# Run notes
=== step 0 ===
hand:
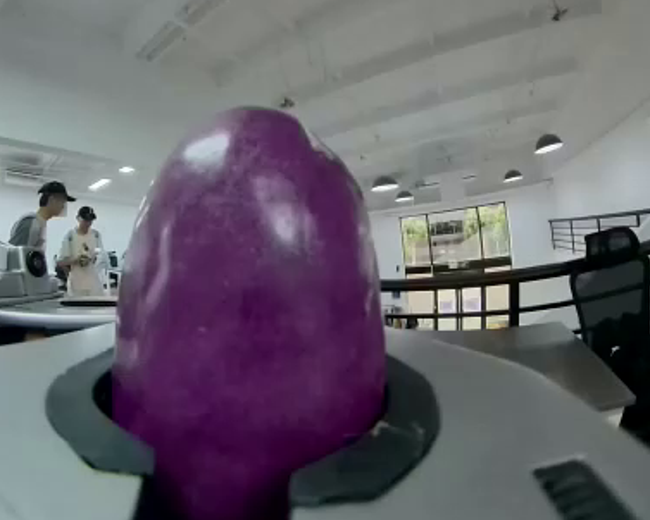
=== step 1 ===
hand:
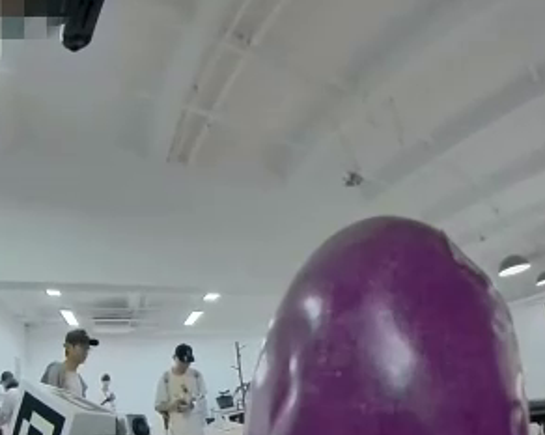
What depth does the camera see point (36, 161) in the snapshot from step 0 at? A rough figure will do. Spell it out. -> Three hundred thirty-three centimetres.
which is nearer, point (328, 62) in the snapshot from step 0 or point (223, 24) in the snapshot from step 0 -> Point (223, 24) in the snapshot from step 0.
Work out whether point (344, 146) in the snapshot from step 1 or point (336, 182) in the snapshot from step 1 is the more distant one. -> Point (336, 182) in the snapshot from step 1.
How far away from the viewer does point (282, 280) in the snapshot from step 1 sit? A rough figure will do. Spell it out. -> Three hundred twenty-one centimetres.
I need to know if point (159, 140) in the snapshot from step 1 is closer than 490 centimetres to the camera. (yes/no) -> Yes.
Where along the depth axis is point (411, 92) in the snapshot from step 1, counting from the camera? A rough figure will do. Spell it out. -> Two hundred seventy-two centimetres.
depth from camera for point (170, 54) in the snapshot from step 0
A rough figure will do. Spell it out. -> One hundred ninety-nine centimetres.
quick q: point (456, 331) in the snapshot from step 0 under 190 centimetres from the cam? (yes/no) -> Yes.
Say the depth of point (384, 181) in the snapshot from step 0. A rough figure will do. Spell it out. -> Four hundred ninety-four centimetres.
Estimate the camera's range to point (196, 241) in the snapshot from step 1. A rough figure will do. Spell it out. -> Two hundred ninety-one centimetres.
